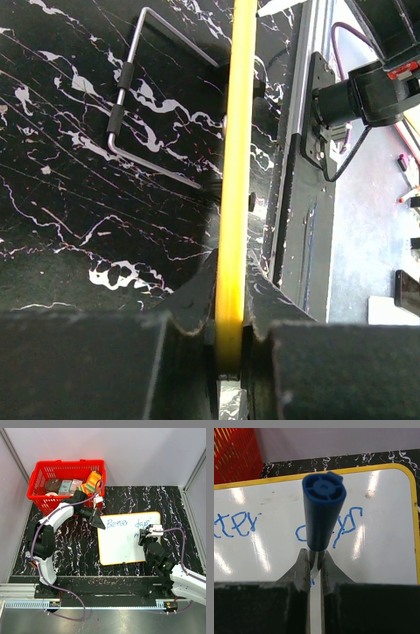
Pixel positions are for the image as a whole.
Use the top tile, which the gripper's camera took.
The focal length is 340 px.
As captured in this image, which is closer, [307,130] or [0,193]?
[0,193]

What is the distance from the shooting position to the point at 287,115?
0.49 meters

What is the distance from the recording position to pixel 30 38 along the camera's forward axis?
0.869 ft

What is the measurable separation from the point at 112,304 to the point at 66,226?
73mm

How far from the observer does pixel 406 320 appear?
714 millimetres

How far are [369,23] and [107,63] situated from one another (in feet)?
0.71

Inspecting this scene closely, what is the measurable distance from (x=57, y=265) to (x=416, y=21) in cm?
30.8

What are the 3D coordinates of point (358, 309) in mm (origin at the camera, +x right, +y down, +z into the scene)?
(258, 175, 573)

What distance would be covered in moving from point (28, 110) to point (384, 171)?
701mm

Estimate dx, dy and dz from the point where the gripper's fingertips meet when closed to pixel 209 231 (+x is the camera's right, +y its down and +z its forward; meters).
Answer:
(-0.009, 0.002, 0.216)

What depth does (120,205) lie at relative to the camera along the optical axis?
0.30 meters

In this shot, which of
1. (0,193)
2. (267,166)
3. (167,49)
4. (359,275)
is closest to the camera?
(0,193)

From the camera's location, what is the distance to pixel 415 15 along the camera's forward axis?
0.22 m

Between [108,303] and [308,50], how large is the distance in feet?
1.60

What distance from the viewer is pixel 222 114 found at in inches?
15.64

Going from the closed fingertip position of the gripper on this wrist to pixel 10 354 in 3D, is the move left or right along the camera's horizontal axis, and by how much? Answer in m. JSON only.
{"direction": "left", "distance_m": 0.028}

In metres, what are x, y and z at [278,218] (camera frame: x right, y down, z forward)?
(0.093, 0.011, 0.456)

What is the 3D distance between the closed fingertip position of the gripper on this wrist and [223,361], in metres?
0.07

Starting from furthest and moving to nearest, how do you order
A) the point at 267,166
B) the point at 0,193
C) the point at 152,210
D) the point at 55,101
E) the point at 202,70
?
the point at 267,166
the point at 202,70
the point at 152,210
the point at 55,101
the point at 0,193

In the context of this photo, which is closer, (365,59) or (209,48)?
(209,48)

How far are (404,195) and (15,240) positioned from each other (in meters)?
0.83

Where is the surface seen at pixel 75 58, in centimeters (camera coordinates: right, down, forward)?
(-11.0, -12.5, 28.7)

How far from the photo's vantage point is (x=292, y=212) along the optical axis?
1.536 feet

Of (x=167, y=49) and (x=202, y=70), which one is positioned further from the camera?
(x=202, y=70)

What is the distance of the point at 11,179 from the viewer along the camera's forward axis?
24.6 centimetres

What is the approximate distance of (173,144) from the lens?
0.34m

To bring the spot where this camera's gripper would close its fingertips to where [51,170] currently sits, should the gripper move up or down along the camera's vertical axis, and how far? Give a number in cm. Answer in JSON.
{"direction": "up", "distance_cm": 5.1}
